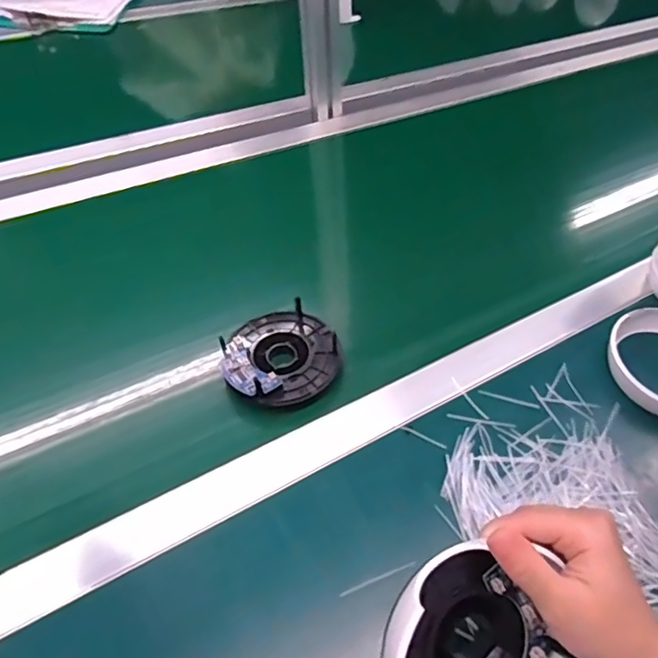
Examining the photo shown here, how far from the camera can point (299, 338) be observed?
50.8cm

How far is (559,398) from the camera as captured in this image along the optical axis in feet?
1.513

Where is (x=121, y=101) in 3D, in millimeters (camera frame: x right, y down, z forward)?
(-530, -595, 1486)

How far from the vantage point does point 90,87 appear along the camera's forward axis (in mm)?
1402

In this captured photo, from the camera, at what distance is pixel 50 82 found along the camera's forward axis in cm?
131.2

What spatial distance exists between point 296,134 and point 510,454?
60.4 cm

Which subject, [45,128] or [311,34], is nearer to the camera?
[311,34]

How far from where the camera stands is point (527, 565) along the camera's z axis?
259mm

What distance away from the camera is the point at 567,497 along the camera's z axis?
399 millimetres

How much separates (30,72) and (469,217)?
40.26 inches

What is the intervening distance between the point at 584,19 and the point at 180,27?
3.587 feet

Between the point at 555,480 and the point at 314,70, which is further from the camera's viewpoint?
the point at 314,70

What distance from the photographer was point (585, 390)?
465 mm

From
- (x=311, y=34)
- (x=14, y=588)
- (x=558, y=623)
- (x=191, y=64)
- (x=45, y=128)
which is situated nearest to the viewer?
(x=558, y=623)

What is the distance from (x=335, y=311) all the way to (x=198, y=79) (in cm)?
93.2

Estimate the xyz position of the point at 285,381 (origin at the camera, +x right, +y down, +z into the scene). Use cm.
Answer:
(-3.4, 4.5, 47.7)

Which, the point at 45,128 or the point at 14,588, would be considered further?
the point at 45,128

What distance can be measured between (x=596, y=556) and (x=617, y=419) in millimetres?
218

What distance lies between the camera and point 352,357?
1.117 meters

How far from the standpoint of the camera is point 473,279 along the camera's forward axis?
0.961 m

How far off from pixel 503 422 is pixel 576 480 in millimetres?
74

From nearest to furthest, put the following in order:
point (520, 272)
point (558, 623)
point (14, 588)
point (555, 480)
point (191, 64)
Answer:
point (558, 623) → point (555, 480) → point (14, 588) → point (520, 272) → point (191, 64)

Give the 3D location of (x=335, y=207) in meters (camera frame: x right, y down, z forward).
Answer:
(0.017, -0.217, 0.963)
